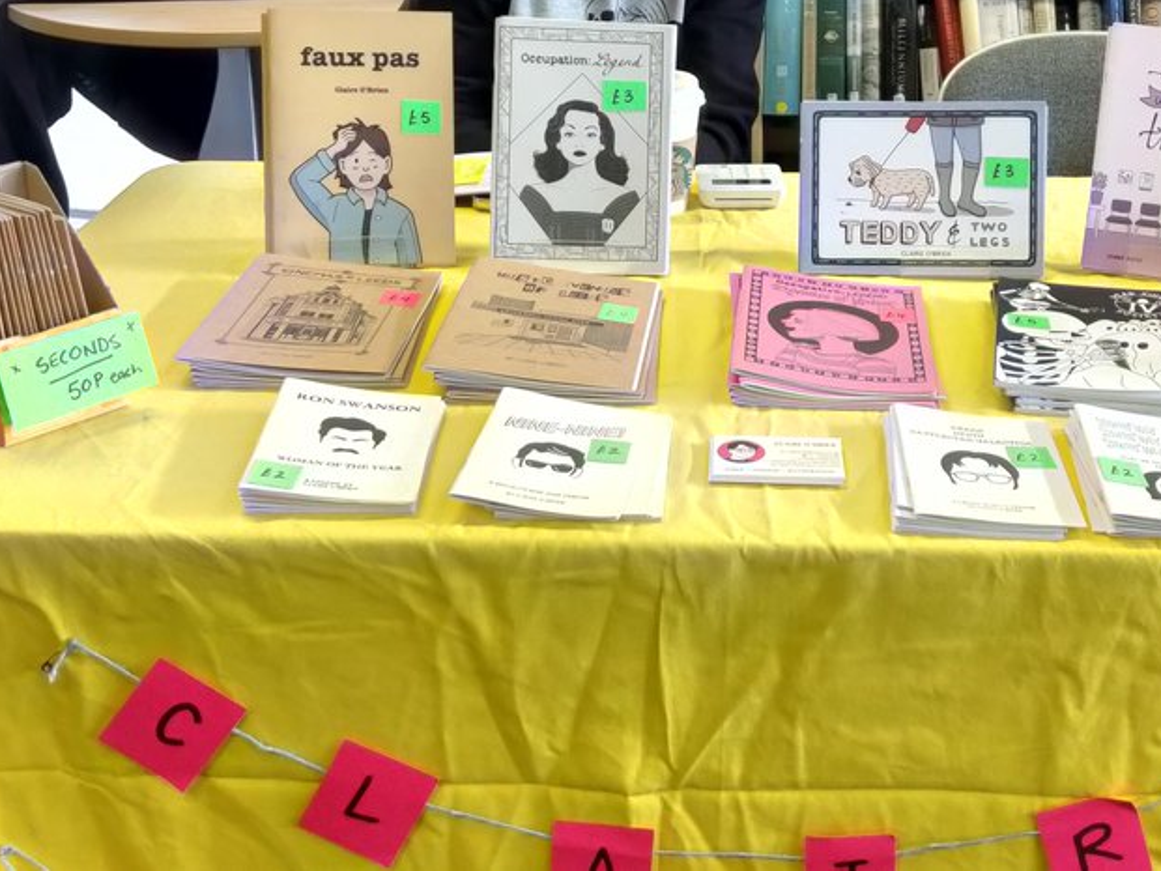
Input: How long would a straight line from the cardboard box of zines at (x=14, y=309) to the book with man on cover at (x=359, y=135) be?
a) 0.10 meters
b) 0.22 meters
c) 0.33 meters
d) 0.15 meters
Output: c) 0.33 meters
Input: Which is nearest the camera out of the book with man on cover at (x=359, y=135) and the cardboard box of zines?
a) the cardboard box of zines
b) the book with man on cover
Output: a) the cardboard box of zines
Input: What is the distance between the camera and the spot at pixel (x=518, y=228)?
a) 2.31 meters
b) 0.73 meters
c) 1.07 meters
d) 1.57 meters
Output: d) 1.57 meters
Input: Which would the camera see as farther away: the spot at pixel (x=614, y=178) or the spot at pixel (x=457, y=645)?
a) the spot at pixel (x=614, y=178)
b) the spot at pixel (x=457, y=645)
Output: a) the spot at pixel (x=614, y=178)
